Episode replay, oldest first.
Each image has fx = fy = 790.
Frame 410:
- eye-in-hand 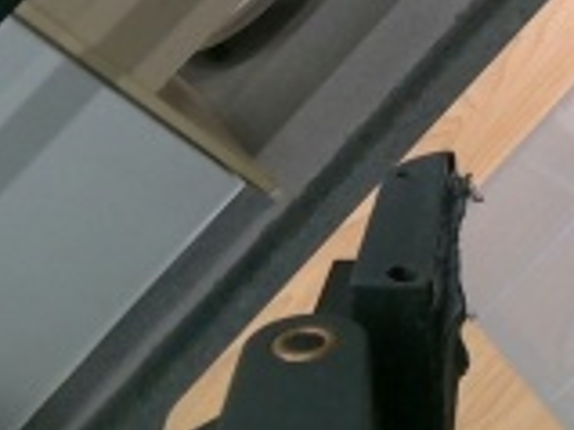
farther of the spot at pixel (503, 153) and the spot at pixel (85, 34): The spot at pixel (85, 34).
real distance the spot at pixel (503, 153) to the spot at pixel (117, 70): 1.1 meters.
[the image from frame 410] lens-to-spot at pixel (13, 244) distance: 1.5 meters.
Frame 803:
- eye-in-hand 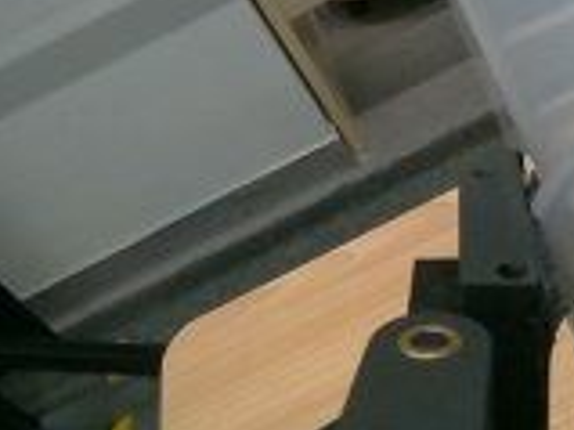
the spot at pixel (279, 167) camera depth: 1.6 meters.
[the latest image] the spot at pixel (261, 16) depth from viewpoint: 1.4 meters.
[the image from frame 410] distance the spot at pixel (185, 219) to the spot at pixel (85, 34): 0.4 meters.
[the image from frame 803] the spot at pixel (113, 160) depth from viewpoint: 1.5 meters.
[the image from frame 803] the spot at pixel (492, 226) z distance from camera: 0.1 meters.
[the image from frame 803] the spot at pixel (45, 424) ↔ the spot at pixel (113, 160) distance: 0.5 meters.
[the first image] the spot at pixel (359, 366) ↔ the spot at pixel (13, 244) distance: 1.5 meters.
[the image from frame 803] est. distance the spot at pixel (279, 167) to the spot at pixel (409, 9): 0.6 meters.
